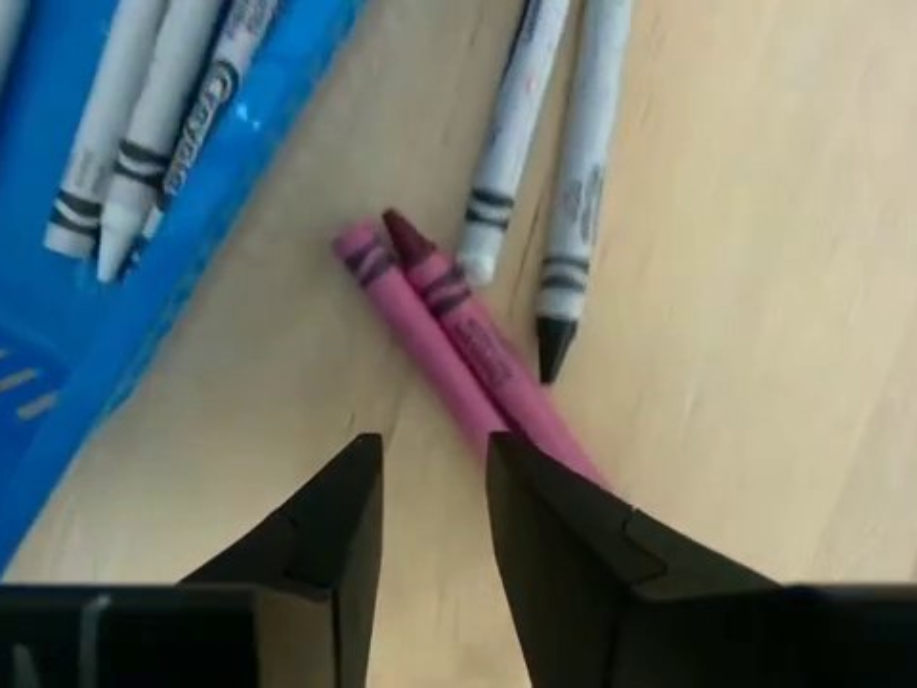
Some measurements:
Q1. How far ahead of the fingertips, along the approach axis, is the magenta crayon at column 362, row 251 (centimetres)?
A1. Around 2.1 cm.

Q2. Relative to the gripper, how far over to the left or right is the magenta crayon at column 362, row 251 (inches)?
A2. 0.5 in left.

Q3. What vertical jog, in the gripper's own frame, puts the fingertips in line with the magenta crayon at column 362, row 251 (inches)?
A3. 1.2 in up.

